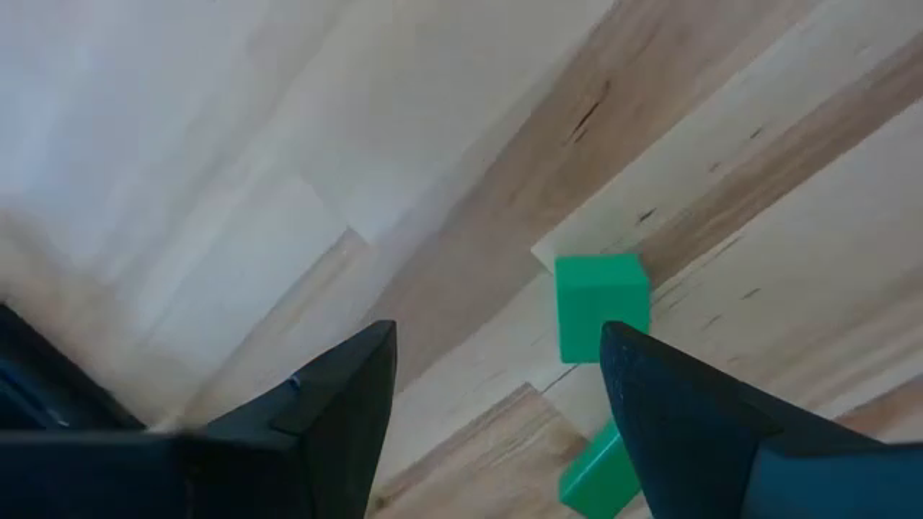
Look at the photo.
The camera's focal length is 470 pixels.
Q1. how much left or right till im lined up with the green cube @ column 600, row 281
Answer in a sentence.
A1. To be in line with the green cube @ column 600, row 281, the fingertips should slide 3.7 centimetres to the right.

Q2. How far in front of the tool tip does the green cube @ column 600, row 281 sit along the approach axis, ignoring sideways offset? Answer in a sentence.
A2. The along-axis distance from the fingertips to the green cube @ column 600, row 281 works out to 5.3 centimetres.

